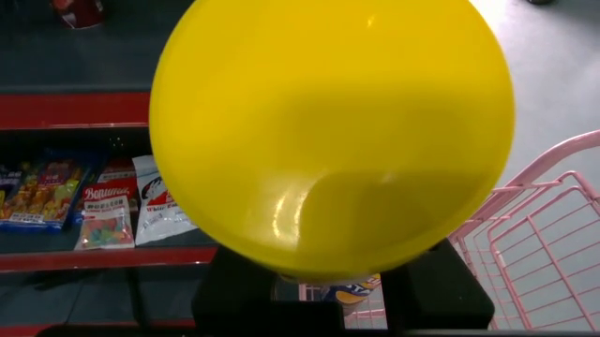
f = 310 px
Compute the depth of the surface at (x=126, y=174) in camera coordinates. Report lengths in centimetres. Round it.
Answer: ~76 centimetres.
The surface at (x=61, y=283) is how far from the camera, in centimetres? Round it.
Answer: ~104 centimetres.
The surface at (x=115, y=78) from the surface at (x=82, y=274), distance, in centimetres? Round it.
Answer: ~98 centimetres.
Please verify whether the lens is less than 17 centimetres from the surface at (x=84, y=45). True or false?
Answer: False.
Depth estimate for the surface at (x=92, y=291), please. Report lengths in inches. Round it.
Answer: ~40 inches.
